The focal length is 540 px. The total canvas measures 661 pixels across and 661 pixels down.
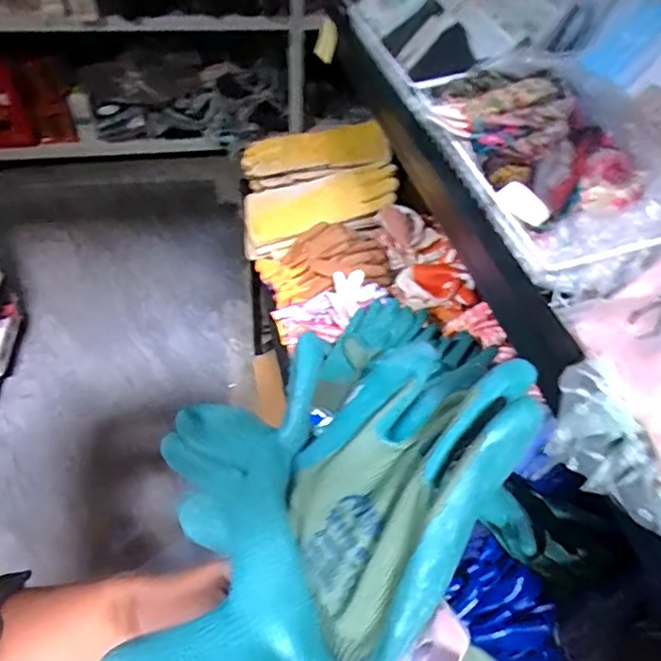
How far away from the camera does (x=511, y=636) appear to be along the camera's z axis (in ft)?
1.976

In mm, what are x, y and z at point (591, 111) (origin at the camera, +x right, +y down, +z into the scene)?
(321, -269, 659)

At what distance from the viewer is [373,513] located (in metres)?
0.221

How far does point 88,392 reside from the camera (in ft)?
5.875

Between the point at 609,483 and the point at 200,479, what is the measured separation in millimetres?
316

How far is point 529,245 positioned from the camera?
1.895ft

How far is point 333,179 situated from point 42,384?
123.8 centimetres

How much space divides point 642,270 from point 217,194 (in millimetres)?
2308

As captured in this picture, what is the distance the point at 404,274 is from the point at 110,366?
1.224m

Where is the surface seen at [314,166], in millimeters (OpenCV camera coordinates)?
(-36, -381, 1244)

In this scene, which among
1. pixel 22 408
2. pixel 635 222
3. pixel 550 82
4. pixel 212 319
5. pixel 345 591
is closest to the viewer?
pixel 345 591

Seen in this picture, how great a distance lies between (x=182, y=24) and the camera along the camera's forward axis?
2430 mm

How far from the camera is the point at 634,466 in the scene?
0.412 m

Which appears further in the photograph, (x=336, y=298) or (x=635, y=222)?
(x=336, y=298)

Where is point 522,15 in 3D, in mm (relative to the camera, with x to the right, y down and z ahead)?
(300, -492, 836)

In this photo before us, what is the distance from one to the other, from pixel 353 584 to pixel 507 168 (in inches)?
21.72

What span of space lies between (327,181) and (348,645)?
3.691 ft

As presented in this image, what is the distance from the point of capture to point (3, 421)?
5.488 ft

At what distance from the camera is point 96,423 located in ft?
5.701

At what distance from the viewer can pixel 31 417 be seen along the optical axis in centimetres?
171.9

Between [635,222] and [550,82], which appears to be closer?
[635,222]

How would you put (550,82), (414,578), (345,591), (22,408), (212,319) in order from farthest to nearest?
(212,319) → (22,408) → (550,82) → (345,591) → (414,578)

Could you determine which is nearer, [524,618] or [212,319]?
[524,618]
